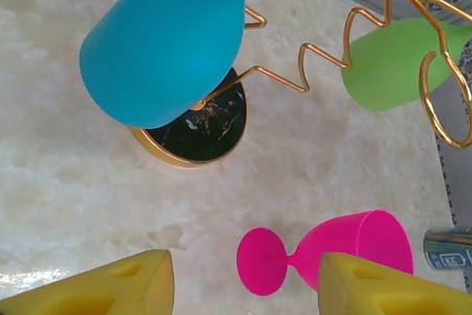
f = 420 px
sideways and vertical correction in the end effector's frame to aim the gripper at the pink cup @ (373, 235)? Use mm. 119 mm right, then 196 mm down
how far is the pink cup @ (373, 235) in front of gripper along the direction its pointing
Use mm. About 233 mm
